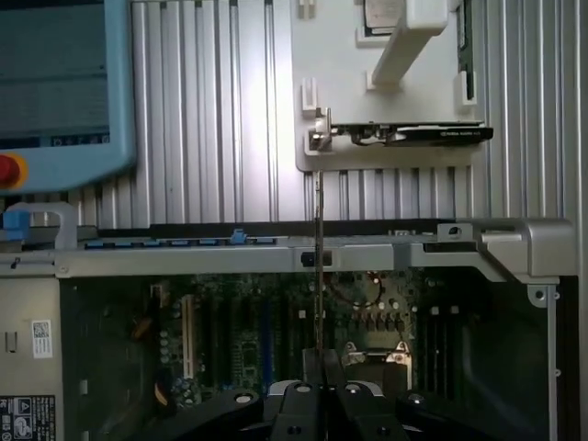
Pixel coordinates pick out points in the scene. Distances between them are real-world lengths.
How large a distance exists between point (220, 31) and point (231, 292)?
29.3cm

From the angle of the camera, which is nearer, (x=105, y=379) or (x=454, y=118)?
(x=105, y=379)

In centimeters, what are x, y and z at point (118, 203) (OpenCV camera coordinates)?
(-19.8, -2.4, 40.7)

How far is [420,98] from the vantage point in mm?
394

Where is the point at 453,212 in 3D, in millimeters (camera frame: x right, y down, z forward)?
(179, -14, 402)

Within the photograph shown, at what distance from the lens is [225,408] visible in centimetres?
9.4

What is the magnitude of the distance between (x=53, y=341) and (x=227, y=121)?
27.0 centimetres

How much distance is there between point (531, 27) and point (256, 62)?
0.310 m

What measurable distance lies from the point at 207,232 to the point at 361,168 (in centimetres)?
18.4

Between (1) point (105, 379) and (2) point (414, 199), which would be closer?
(1) point (105, 379)

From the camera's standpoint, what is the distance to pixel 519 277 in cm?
23.5

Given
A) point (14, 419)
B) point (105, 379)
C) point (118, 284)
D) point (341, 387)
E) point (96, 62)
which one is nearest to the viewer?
point (341, 387)

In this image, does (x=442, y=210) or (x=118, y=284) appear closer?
(x=118, y=284)

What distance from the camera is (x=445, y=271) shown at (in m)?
0.385

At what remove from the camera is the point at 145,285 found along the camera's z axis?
0.370 metres

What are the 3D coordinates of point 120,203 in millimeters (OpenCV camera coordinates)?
(-195, -24, 407)

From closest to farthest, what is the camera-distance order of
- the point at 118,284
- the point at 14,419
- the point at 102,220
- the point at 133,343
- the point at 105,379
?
the point at 14,419 < the point at 105,379 < the point at 118,284 < the point at 133,343 < the point at 102,220

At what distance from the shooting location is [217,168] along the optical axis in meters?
0.406

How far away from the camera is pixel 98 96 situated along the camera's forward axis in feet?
1.230

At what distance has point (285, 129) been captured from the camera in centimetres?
40.6

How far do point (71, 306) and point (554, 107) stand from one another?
0.508 m

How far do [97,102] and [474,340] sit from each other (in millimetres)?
460

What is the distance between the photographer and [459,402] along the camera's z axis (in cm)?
38.2
